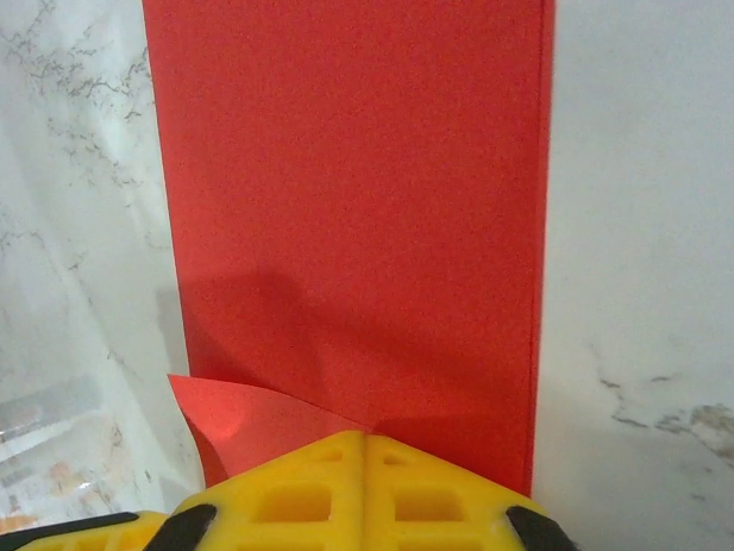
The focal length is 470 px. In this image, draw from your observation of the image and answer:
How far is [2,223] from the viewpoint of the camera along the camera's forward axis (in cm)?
24.1

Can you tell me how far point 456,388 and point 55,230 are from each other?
189 millimetres

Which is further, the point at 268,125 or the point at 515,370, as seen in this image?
the point at 268,125

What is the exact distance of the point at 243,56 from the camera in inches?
3.86

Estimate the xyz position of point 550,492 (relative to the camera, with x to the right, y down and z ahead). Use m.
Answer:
(0.028, 0.033, 0.071)

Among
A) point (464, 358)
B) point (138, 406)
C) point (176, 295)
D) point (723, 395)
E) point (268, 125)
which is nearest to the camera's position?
point (723, 395)

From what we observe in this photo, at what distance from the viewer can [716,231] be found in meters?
0.05

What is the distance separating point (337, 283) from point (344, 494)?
0.04 metres

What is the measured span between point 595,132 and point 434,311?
36 millimetres

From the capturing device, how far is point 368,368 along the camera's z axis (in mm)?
91

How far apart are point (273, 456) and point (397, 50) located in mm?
95

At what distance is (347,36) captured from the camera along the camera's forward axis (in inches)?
3.14

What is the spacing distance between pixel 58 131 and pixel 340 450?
165mm

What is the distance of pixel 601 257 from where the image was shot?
61mm

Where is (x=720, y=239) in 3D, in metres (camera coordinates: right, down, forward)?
(0.040, -0.004, 0.053)

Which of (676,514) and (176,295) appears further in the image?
(176,295)

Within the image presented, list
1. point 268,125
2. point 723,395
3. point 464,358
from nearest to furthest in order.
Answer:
point 723,395
point 464,358
point 268,125

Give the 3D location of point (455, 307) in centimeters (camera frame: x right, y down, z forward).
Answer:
(1.4, 0.5, 7.6)

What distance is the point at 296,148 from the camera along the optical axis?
93 millimetres

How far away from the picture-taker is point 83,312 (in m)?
0.19

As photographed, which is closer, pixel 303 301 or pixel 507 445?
pixel 507 445

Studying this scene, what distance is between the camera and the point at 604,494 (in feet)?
0.22
